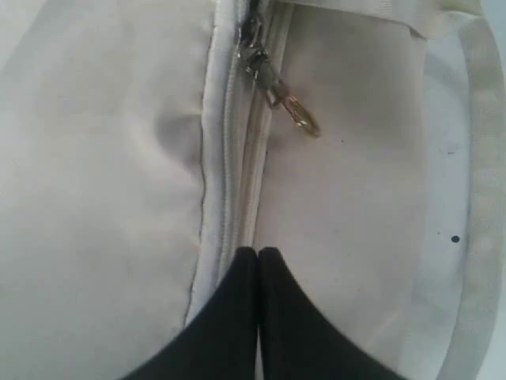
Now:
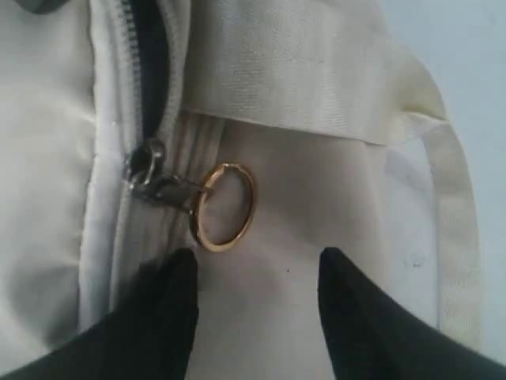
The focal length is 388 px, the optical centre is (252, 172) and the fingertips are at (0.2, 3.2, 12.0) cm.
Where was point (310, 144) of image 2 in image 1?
[364, 29]
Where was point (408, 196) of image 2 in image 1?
[445, 93]
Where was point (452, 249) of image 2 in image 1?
[484, 137]
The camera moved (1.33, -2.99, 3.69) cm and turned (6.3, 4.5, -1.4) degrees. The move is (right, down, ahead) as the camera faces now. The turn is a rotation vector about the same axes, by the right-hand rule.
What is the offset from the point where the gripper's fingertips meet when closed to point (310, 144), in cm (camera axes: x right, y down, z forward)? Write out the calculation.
In image 1: (364, 29)
Lens distortion: small
Corrected for the turn = (364, 29) rotated by (-6.3, -4.5, 1.4) degrees = (331, 80)
Shift in y = 80 − 144 = -64 px
Pixels from centre = 80 − 172 = -92 px
Depth = (focal length × move down − pixels from centre × move ahead) / shift = (388 × (-2.99) − (-92) × 3.69) / (-64) = (-1160.12 − (-339.48)) / (-64) = -820.64 / (-64) = 12.8 cm
Right of the camera = (x − centre x) × depth / focal length = (310 − 252) × 12.8 / 388 = 1.9 cm
Down from the camera = (y − centre y) × depth / focal length = (144 − 172) × 12.8 / 388 = -0.9 cm
From the fingertips = (right, down, depth) − fingertips = (1.9, -0.9, 12.8) − (0.2, 3.2, 12.0) = (1.7, -4.1, 0.8) cm
Between the fingers? no
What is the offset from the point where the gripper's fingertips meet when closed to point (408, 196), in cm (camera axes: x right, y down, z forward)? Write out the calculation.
In image 1: (445, 93)
Lens distortion: small
Corrected for the turn = (445, 93) rotated by (-6.3, -4.5, 1.4) degrees = (407, 143)
Shift in y = 143 − 196 = -53 px
Pixels from centre = 143 − 172 = -29 px
Depth = (focal length × move down − pixels from centre × move ahead) / shift = (388 × (-2.99) − (-29) × 3.69) / (-53) = (-1160.12 − (-107.01)) / (-53) = -1053.11 / (-53) = 19.9 cm
Right of the camera = (x − centre x) × depth / focal length = (408 − 252) × 19.9 / 388 = 8.0 cm
Down from the camera = (y − centre y) × depth / focal length = (196 − 172) × 19.9 / 388 = 1.2 cm
From the fingertips = (right, down, depth) − fingertips = (8.0, 1.2, 19.9) − (0.2, 3.2, 12.0) = (7.8, -2.0, 7.9) cm
Between the fingers? no
